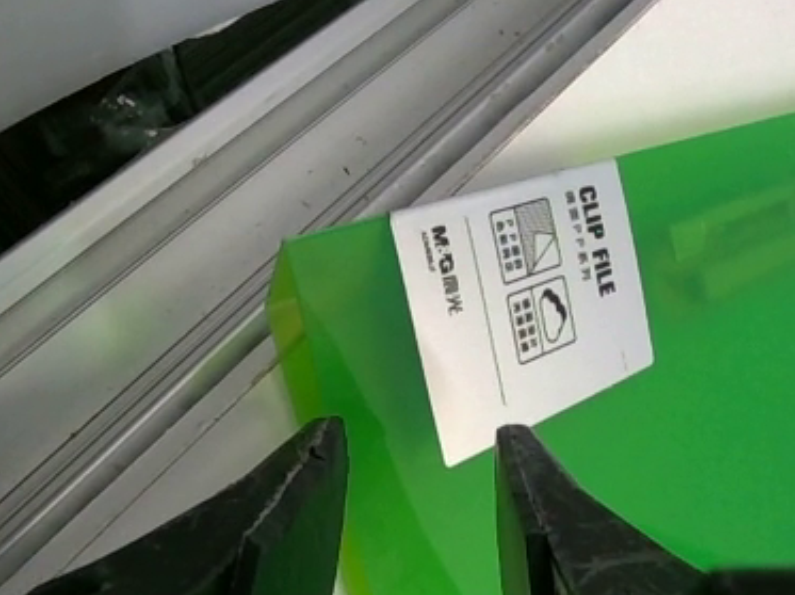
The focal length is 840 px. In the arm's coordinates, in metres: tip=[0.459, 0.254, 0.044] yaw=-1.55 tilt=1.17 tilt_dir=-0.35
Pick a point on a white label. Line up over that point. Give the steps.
White label: pixel (523, 282)
Going straight down, the gripper lands at: (369, 423)
Error right in the picture ≈ 0.039 m
Error up in the picture ≈ 0.032 m
Picture right, in the arm's axes = (cos(yaw), sin(yaw)) = (cos(-1.55), sin(-1.55)) = (0.021, -1.000)
Picture up, in the arm's axes = (-sin(yaw), cos(yaw)) = (1.000, 0.021)
Move = error right × picture right + error up × picture up = 0.039 × (0.021, -1.000) + 0.032 × (1.000, 0.021) = (0.033, -0.038) m
Target = tip + move = (0.459, 0.254) + (0.033, -0.038) = (0.492, 0.216) m
Distance to move = √(0.033² + (-0.038)²) = 0.050 m
Lined up before moving (within 0.02 m)? 0.050 ≥ 0.02, so no
